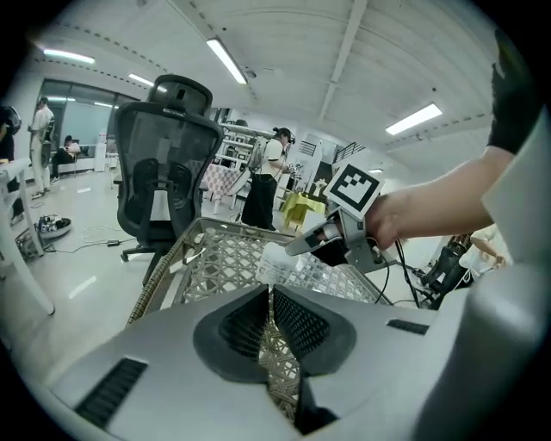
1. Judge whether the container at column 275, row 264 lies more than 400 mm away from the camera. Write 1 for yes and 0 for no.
0
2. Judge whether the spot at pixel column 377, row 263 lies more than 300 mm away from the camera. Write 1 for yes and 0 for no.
0
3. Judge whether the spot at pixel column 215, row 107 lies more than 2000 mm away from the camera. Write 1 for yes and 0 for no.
1
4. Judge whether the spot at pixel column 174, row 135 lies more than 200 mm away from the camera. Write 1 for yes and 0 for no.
1
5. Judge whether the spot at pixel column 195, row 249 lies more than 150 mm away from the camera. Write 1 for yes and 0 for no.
1
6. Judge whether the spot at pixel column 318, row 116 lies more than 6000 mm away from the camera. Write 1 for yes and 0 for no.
0
